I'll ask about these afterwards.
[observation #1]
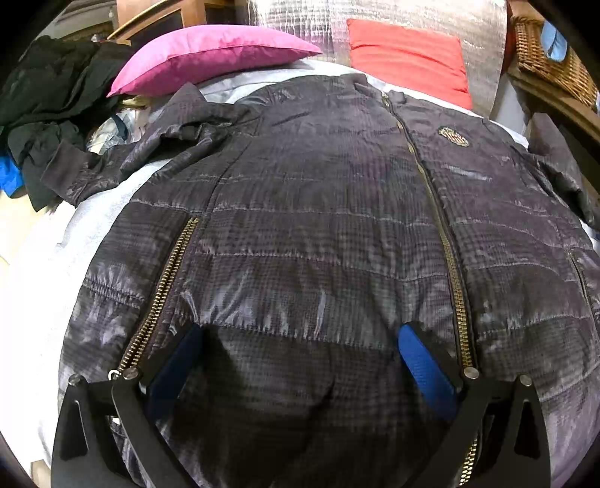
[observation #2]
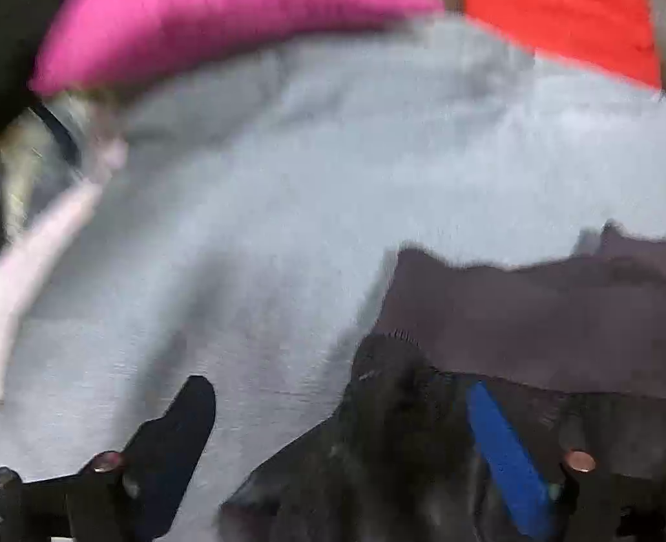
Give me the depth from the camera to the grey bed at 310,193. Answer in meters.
Its depth is about 0.313 metres.

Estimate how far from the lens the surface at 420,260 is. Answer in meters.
About 0.222 metres.

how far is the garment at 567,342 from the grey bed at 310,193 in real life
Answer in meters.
Estimated: 0.216 metres.

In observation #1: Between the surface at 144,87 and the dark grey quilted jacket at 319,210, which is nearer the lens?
The nearer one is the dark grey quilted jacket at 319,210.

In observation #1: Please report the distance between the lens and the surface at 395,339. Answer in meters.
0.093 metres from the camera.

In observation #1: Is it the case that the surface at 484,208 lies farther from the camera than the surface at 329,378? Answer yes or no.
yes

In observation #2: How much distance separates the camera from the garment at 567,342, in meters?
Approximately 0.177 metres.

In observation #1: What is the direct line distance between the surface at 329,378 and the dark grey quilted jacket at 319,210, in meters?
I'd say 0.089 metres.

